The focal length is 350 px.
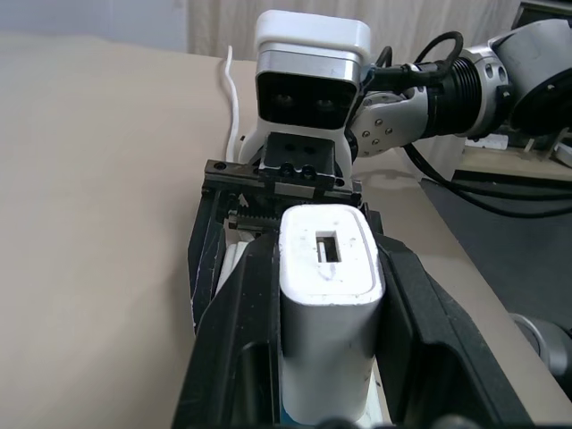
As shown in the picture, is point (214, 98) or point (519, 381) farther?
point (214, 98)

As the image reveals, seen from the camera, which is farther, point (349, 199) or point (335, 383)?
point (349, 199)

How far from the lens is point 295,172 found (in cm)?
17.1

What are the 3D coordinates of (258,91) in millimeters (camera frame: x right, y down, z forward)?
(-12, -53, 150)

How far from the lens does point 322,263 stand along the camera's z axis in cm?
7.7

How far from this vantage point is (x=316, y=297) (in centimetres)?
6.9

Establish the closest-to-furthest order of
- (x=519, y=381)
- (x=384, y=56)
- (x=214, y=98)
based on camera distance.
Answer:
(x=519, y=381), (x=384, y=56), (x=214, y=98)

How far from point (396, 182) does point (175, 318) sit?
0.227 meters

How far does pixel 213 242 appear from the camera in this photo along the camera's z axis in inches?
6.55

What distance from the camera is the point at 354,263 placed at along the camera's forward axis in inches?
3.00

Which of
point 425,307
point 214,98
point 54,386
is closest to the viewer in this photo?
point 425,307

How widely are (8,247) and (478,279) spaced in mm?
277

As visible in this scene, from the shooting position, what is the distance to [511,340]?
0.610 ft

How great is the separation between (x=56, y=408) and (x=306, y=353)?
0.113 metres

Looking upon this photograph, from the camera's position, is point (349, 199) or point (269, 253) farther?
point (349, 199)

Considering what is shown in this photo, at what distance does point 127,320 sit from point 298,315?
12.5 centimetres

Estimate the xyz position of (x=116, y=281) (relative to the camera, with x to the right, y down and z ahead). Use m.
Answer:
(-0.088, 0.034, 0.182)

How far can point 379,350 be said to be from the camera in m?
0.077

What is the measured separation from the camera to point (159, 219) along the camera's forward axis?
22.9 cm

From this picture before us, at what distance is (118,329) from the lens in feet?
0.527

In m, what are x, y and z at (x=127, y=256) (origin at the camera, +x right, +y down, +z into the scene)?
(-0.089, 0.023, 0.197)
